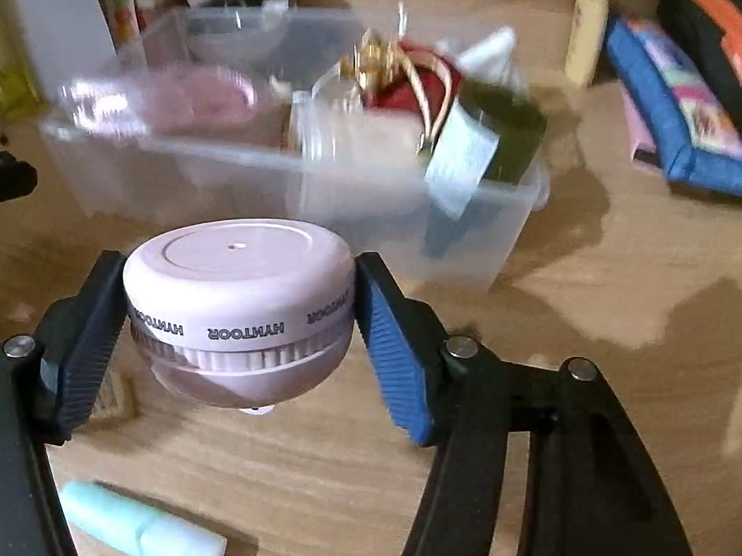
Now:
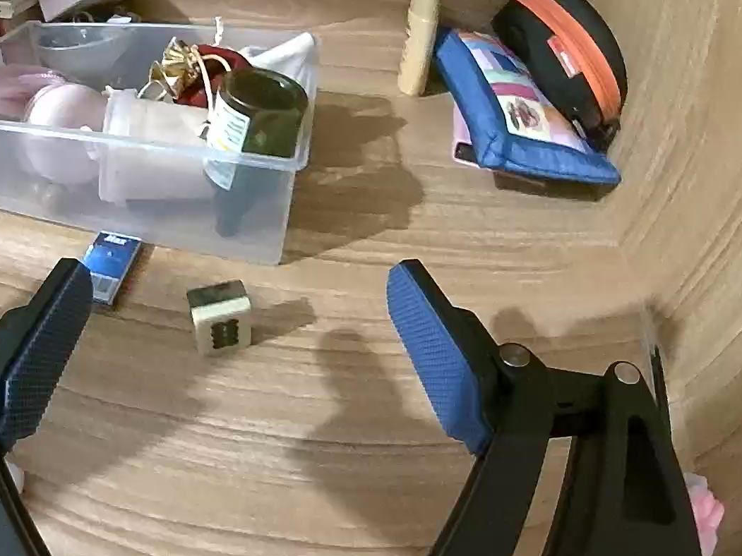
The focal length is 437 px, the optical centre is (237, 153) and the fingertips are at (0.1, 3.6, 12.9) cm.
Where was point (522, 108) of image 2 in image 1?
[701, 114]
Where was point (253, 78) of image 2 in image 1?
[487, 94]
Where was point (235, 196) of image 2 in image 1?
[459, 222]
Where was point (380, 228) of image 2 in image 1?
[577, 244]
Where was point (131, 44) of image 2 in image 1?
[292, 30]
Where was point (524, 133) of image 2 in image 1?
[705, 143]
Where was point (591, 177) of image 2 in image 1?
out of view
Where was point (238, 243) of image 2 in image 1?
[447, 266]
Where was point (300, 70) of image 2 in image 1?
[504, 72]
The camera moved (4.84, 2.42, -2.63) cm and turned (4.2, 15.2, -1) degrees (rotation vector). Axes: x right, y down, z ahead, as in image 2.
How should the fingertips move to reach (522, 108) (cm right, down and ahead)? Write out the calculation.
Same point in image 1: (701, 114)
Lens distortion: too large to triangulate
Depth ≈ 25.0 cm
Right of the camera ≈ 19.4 cm
Down from the camera ≈ -3.1 cm
Offset = (right, down, depth) - fingertips = (19.4, -3.1, 25.0) - (0.1, 3.6, 12.9) = (19.3, -6.7, 12.1) cm
Would closing now pinch that exact spot? no
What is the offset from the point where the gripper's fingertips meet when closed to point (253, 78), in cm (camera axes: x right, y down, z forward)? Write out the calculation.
Same point in image 1: (487, 94)
Lens distortion: too large to triangulate
Depth ≈ 20.3 cm
Right of the camera = (x - centre x) · depth / focal length = (253 - 237) · 20.3 / 437 = 0.7 cm
Down from the camera = (y - centre y) · depth / focal length = (78 - 153) · 20.3 / 437 = -3.5 cm
Offset = (right, down, depth) - fingertips = (0.7, -3.5, 20.3) - (0.1, 3.6, 12.9) = (0.6, -7.1, 7.4) cm
Would closing now pinch that exact spot? no
